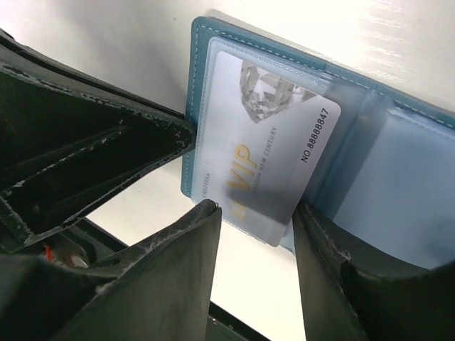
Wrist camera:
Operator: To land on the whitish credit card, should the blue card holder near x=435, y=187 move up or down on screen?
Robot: up
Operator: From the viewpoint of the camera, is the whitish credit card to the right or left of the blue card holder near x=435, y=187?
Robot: left
